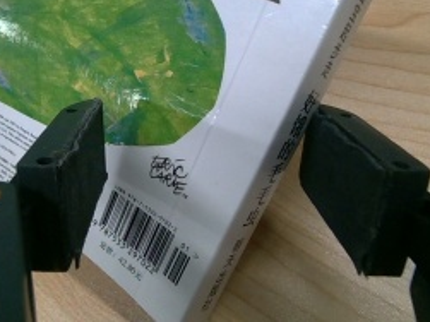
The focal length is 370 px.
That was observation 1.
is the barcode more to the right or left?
Left
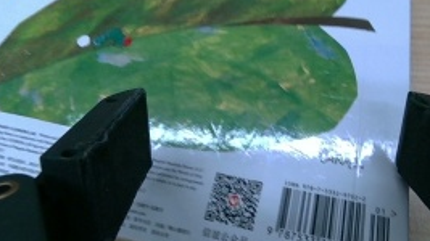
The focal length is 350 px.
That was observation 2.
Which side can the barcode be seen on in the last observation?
Right
